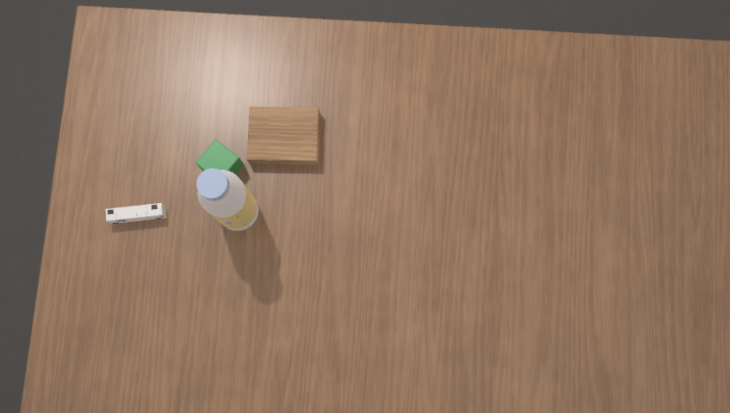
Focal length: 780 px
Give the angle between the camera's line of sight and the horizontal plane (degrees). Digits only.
79
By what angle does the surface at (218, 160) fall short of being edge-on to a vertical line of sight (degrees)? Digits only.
90
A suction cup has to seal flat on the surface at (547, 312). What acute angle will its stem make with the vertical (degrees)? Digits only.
0
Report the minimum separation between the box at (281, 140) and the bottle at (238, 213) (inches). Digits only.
1.3
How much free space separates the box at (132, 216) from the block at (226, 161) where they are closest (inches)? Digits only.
2.3
